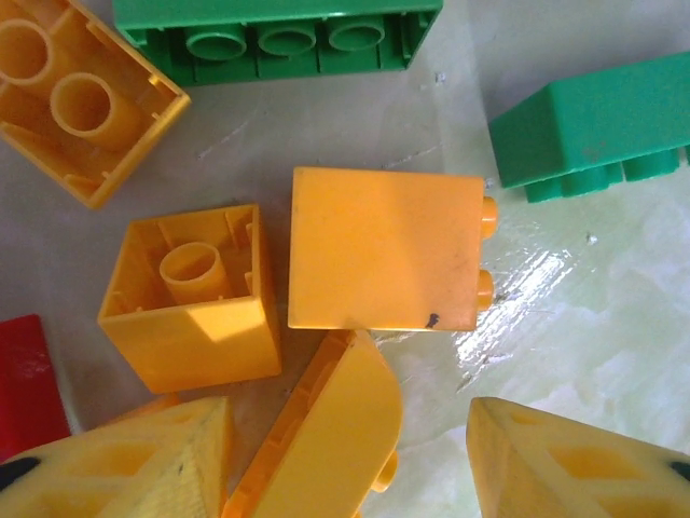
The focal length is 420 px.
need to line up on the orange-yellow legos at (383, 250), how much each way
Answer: right by 0.7 cm, then up by 3.1 cm
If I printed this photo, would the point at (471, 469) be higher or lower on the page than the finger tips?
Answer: lower
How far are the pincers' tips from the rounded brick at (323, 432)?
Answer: ~1.4 cm
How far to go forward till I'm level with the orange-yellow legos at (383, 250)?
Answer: ~0.9 cm
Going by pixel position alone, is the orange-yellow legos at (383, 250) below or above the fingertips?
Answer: above
